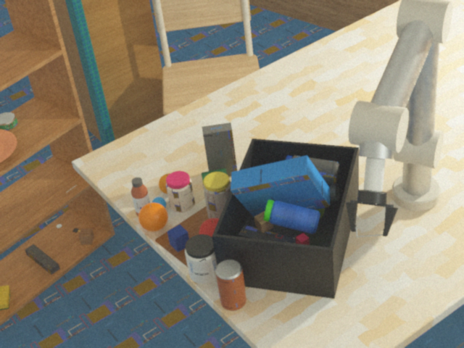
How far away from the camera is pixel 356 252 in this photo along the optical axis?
2161 millimetres

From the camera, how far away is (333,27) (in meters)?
4.762

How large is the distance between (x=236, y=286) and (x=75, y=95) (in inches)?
55.84

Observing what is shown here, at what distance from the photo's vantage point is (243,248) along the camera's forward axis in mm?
2017

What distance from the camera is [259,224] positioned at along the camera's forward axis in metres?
2.109

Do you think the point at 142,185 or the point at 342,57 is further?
the point at 342,57

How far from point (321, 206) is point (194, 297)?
1267 mm

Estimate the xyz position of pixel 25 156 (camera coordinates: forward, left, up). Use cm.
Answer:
(305.6, 76.8, 6.6)

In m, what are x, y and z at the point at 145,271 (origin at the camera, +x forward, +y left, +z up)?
(3.421, 0.361, -0.406)

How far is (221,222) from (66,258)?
5.313 feet

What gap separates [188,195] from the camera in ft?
7.616

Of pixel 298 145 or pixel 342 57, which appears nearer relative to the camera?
pixel 298 145

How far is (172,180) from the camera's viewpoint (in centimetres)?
230.8

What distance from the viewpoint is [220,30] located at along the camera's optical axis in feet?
16.113

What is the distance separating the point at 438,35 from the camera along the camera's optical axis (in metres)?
1.900

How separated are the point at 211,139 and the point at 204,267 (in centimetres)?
43.7
